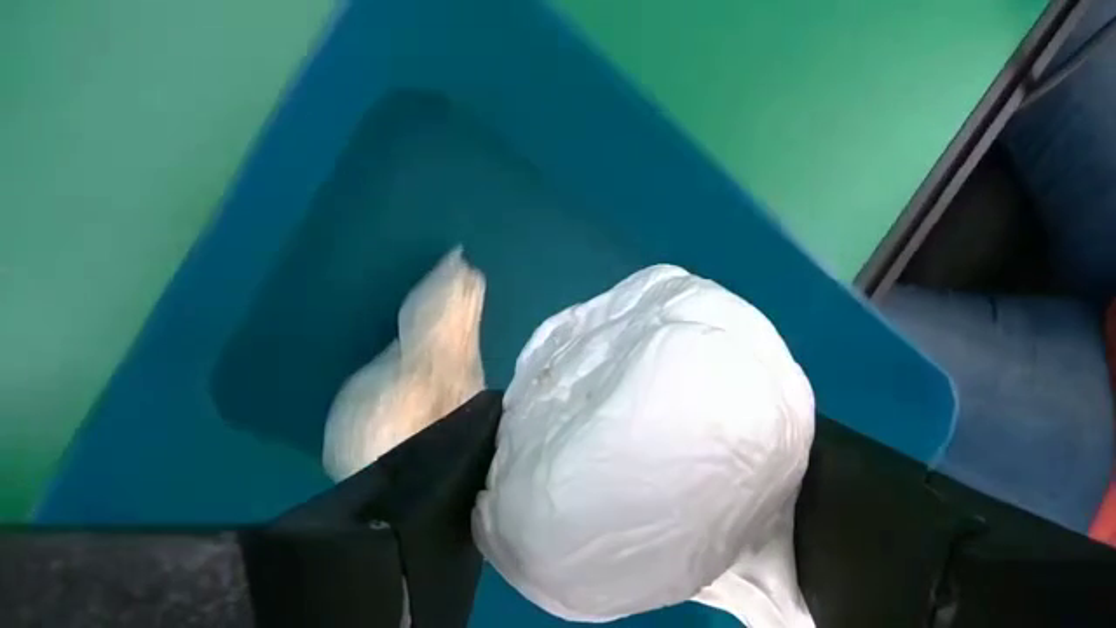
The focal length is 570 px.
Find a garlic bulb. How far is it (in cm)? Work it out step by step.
Position in the image: (424, 375)
Endpoints: (324, 467), (482, 302)
Size in pixels = √((482 − 324)² + (467 − 302)²) = 228 px
Actual size ≈ 5.9 cm
Distance = focal length × actual size / size in pixels = 570 × 5.9 / 228 = 14.8 cm
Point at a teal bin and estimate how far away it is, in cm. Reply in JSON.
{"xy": [459, 131], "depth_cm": 16.3}
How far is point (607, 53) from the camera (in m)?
0.174
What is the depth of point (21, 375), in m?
0.140
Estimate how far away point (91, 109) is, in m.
0.130
